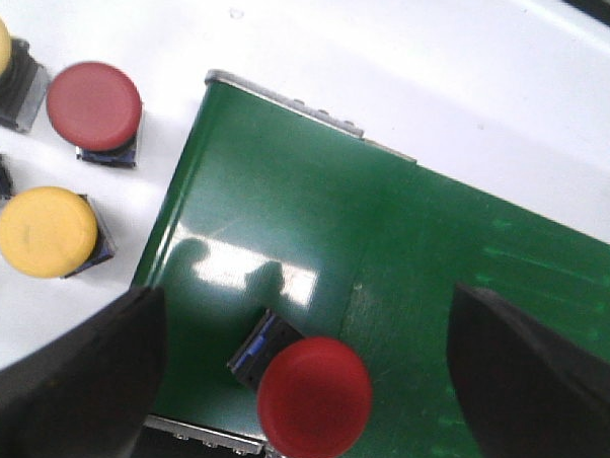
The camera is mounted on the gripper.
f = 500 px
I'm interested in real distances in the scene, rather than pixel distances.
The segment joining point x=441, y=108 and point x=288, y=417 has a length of 24 cm.
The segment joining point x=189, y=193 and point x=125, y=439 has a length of 15 cm.
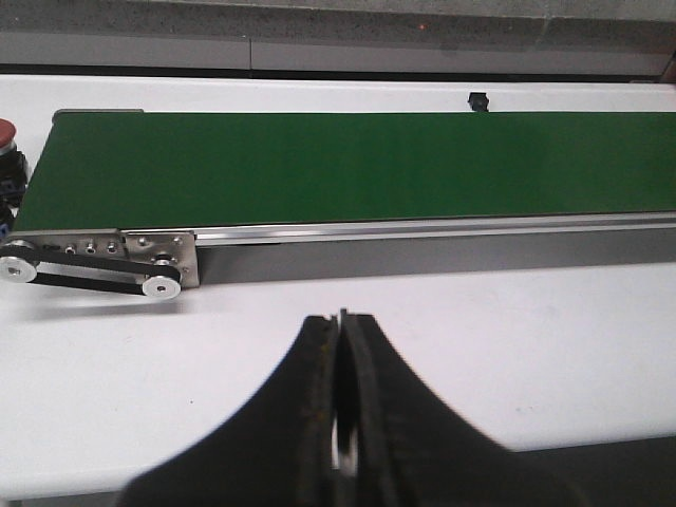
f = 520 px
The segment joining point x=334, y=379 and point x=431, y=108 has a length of 60 cm.
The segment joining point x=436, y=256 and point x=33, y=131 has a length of 44 cm.
